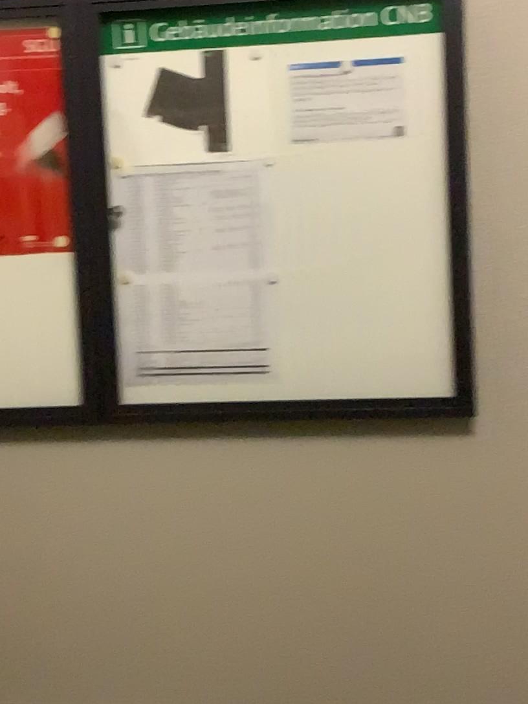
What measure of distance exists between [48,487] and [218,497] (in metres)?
0.46

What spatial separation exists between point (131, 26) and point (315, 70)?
1.61 ft

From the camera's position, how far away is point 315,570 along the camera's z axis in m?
2.81

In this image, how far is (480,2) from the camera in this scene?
2.53m

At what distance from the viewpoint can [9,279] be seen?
2724 millimetres

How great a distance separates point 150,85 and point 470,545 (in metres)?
1.46

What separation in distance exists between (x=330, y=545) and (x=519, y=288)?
836 millimetres

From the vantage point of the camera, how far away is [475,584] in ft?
9.16

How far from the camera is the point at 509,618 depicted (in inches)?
110

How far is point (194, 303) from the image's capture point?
2.70 m

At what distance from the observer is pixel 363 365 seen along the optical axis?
2705mm

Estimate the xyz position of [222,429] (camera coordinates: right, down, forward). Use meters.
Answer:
(-0.11, 0.20, 2.76)

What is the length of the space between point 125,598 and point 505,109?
1632 millimetres

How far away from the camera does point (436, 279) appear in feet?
8.61

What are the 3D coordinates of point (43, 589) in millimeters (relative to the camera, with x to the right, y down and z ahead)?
(-599, 641, 2864)

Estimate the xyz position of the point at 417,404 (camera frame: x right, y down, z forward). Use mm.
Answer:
(391, 133, 2681)

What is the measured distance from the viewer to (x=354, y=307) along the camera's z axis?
2.68m
